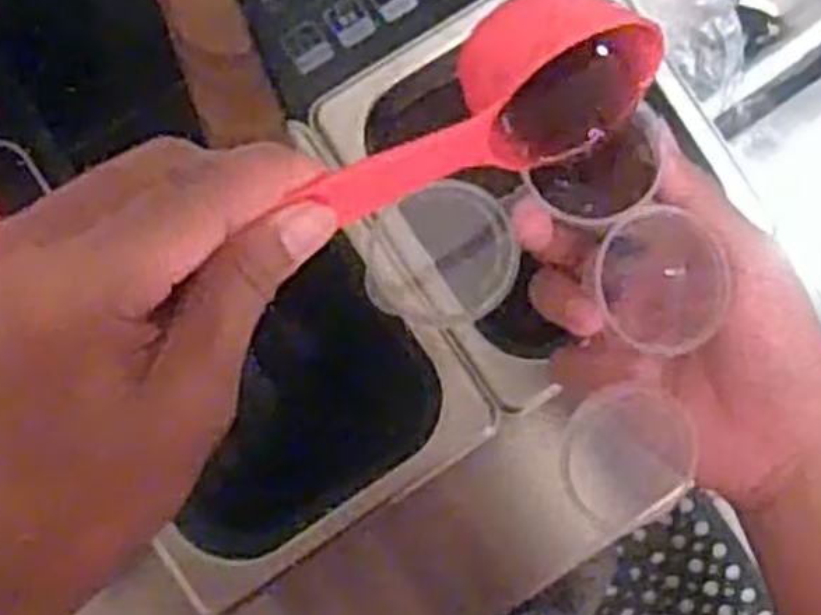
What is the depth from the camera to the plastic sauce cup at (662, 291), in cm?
38.4
